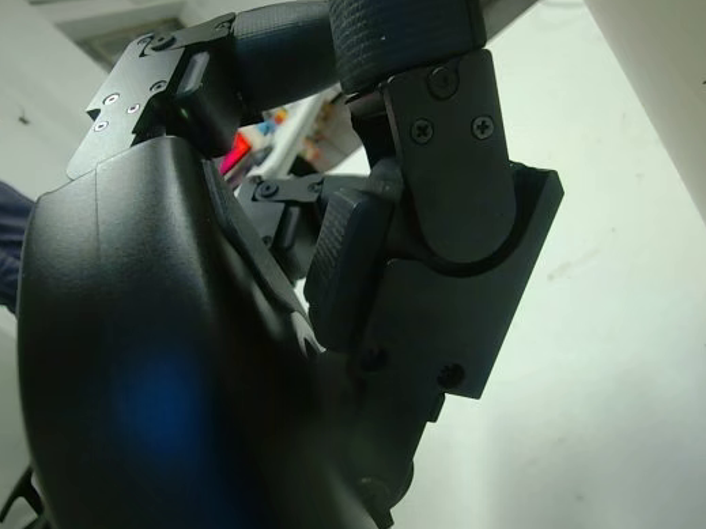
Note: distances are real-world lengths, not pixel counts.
Operator: I'd like to know the distance between the spot at pixel (x=527, y=347) and the spot at pixel (x=652, y=358).
Robot: 5.0 cm.
Operator: Is the spot at pixel (x=464, y=468) less than 30 cm from the camera?
Robot: Yes.
Operator: I need to know which is nearer the camera, the spot at pixel (x=527, y=347) or the spot at pixel (x=645, y=313).
Robot: The spot at pixel (x=645, y=313).
